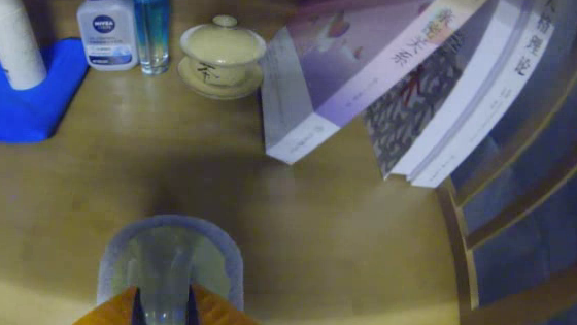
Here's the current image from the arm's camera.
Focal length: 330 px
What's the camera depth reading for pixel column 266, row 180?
~27.2 centimeters

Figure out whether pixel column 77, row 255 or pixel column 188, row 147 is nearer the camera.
pixel column 77, row 255

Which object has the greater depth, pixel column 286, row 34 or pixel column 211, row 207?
pixel column 286, row 34

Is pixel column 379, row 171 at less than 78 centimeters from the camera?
yes

